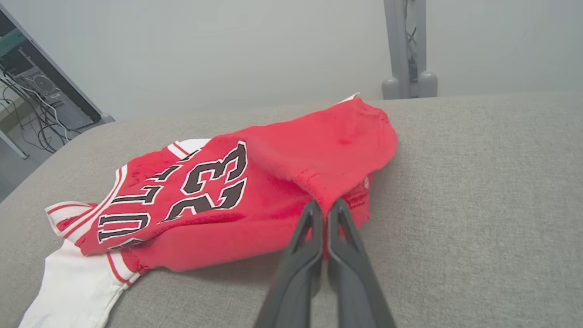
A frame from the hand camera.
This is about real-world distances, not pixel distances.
Operator: how far pixel column 483, row 46 from pixel column 542, row 102
Robot: 290 mm
Operator: Is it the case that pixel column 158, row 36 lies farther from the camera than pixel column 542, row 102? (yes/no)
Robot: yes
Operator: Figure out whether pixel column 568, row 288 or pixel column 349, row 0 is nearer the camera.
Robot: pixel column 568, row 288
Operator: How much more depth does pixel column 483, row 46 have than pixel column 433, row 203?
Robot: 288 mm
